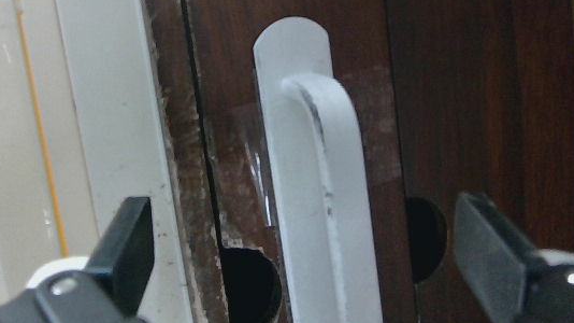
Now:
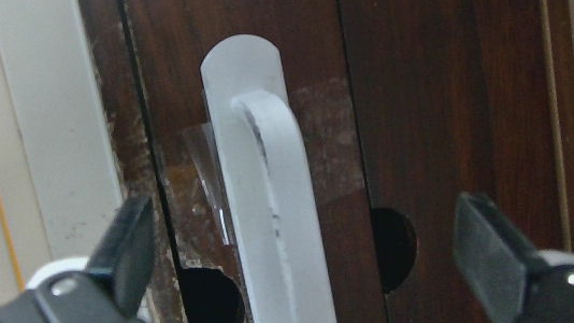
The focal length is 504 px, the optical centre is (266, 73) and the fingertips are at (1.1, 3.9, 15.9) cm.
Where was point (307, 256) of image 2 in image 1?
[357, 236]
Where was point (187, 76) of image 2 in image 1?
[240, 56]
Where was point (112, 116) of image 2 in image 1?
[165, 92]
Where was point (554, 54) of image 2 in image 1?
out of view
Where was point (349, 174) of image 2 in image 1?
[388, 162]
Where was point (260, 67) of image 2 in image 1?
[310, 50]
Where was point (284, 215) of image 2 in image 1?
[337, 194]
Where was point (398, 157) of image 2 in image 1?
[433, 148]
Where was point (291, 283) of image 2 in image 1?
[340, 262]
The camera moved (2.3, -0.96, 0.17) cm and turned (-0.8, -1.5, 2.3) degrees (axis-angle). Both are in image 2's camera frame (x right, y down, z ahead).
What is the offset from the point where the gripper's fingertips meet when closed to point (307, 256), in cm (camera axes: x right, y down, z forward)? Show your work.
Same point in image 1: (357, 236)
Lens distortion: small
With the camera's turn undone = (357, 236) rotated by (0.8, 1.5, -2.3) degrees = (377, 225)
Parallax in x = 377 − 307 = 70 px
Pixels from centre = 377 − 266 = 111 px
Depth = (focal length × move right − pixels from centre × move ahead) / parallax = (504 × 2.3 − 111 × 0.17) / 70 = (1159.2 − 18.87) / 70 = 1140.33 / 70 = 16.3 cm
Right of the camera = (x − centre x) × depth / focal length = (307 − 266) × 16.3 / 504 = 1.3 cm
Down from the camera = (y − centre y) × depth / focal length = (256 − 73) × 16.3 / 504 = 5.9 cm
From the fingertips = (right, down, depth) − fingertips = (1.3, 5.9, 16.3) − (1.1, 3.9, 15.9) = (0.2, 2.0, 0.4) cm
Between the fingers? no
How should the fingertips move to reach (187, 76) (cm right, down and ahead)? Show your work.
Same point in image 1: (240, 56)
Lens distortion: small
With the camera's turn undone = (240, 56) rotated by (0.8, 1.5, -2.3) degrees = (252, 50)
Parallax in x = 252 − 187 = 65 px
Pixels from centre = 252 − 266 = -14 px
Depth = (focal length × move right − pixels from centre × move ahead) / parallax = (504 × 2.3 − (-14) × 0.17) / 65 = (1159.2 − (-2.38)) / 65 = 1161.58 / 65 = 17.9 cm
Right of the camera = (x − centre x) × depth / focal length = (187 − 266) × 17.9 / 504 = -2.8 cm
Down from the camera = (y − centre y) × depth / focal length = (76 − 73) × 17.9 / 504 = 0.1 cm
From the fingertips = (right, down, depth) − fingertips = (-2.8, 0.1, 17.9) − (1.1, 3.9, 15.9) = (-3.9, -3.8, 2.0) cm
Between the fingers? no
